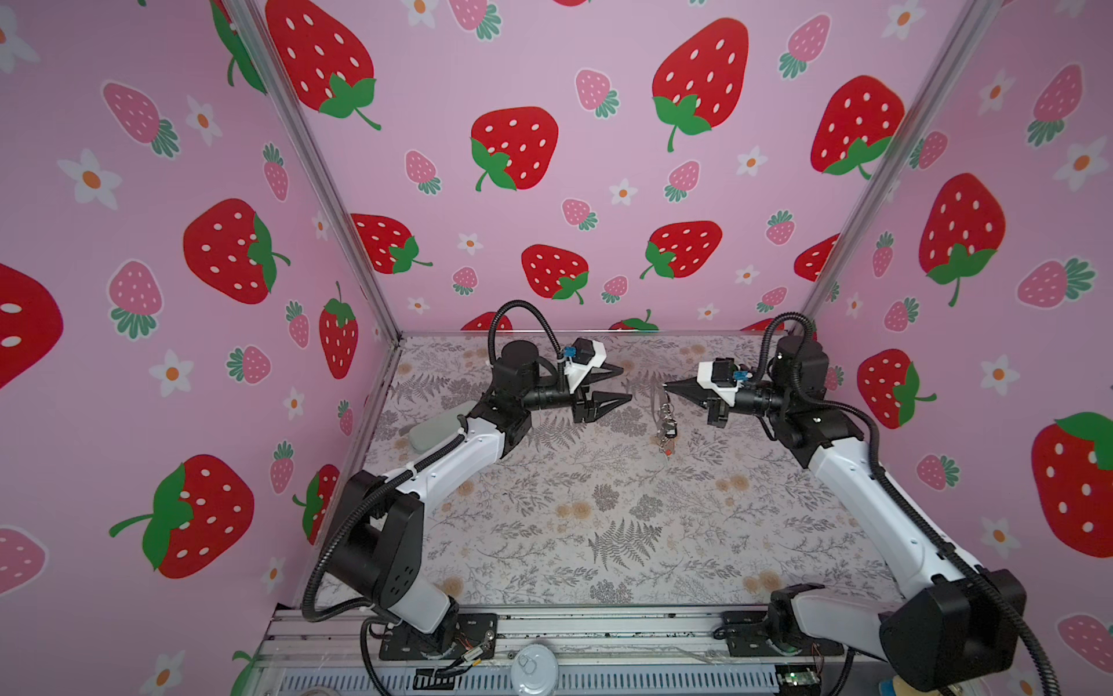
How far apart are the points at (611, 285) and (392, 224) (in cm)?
56.9
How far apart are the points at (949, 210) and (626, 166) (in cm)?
61.0
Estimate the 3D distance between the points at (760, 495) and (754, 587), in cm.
19.5
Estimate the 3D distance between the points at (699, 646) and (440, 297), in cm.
101.7
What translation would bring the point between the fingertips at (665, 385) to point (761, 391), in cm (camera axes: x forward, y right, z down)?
-6.6, 12.9, 0.7
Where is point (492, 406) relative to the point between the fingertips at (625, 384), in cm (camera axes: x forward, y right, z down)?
-7.7, -21.8, 3.2
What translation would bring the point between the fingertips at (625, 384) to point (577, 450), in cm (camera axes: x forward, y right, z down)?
26.1, -8.1, 16.2
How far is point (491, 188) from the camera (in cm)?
95.0
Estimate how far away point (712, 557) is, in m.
0.847
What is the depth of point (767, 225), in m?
1.026
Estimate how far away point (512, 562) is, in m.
0.845
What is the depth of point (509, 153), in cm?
88.5
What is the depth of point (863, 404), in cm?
98.8
